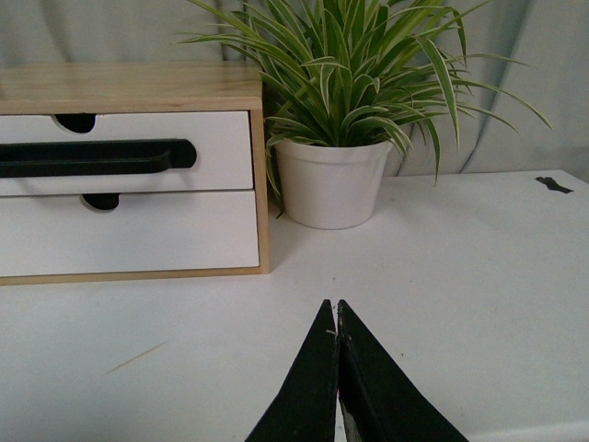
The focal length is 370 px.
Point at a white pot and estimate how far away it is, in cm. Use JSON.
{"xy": [329, 183], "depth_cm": 48.7}
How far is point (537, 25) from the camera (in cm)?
56.3
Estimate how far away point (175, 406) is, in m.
0.30
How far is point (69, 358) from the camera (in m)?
0.34
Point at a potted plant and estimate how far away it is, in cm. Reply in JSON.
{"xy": [356, 69], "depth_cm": 41.7}
